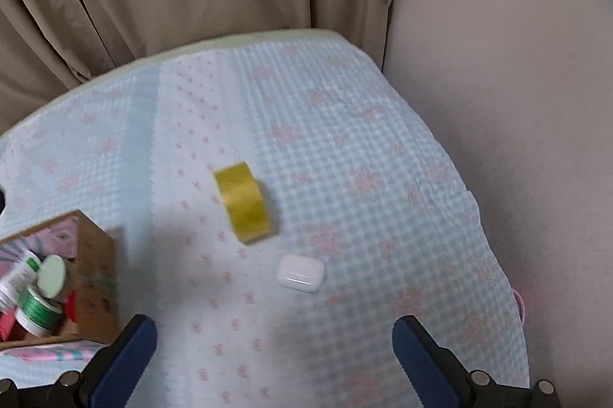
Query: Taking the cardboard box at <97, 322> as the reference point, is the yellow tape roll to the right or to the left in the picture?
Result: Right.
Query: Is a gripper opening of 8.6 cm too small to fit around the yellow tape roll? Return a boolean.
Result: False
Query: Toward the yellow tape roll in the image: is the cardboard box at <97, 322> moved up or down?
Result: Up.
